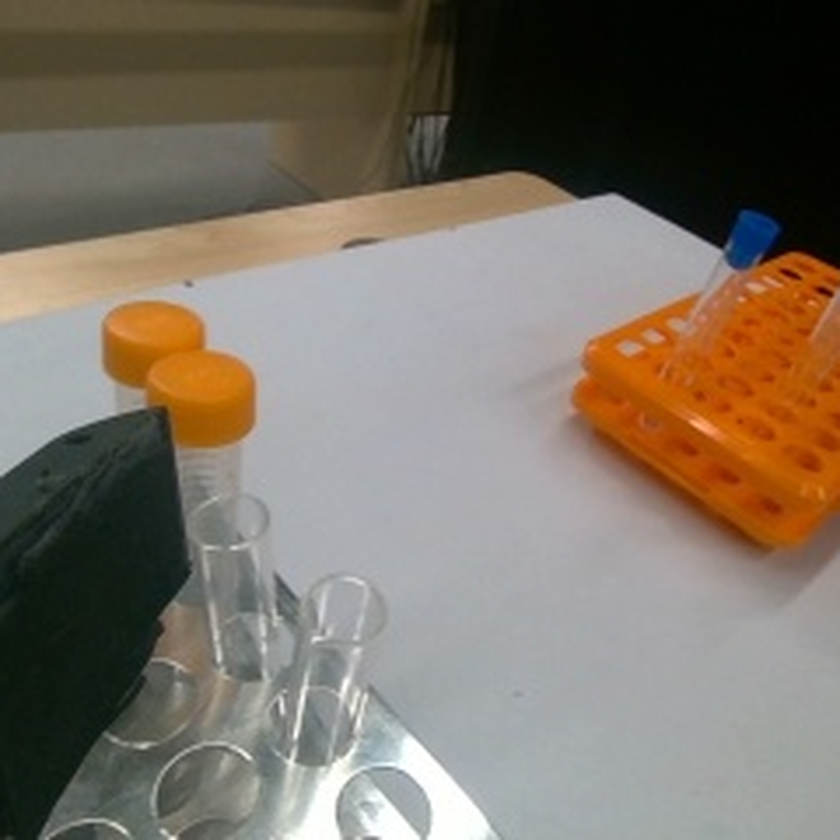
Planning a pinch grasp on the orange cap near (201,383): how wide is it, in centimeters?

1.9 cm

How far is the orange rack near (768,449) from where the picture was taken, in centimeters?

31.2 cm

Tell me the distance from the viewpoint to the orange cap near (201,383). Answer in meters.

0.147 m

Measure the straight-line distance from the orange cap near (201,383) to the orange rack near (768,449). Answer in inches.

9.5 in

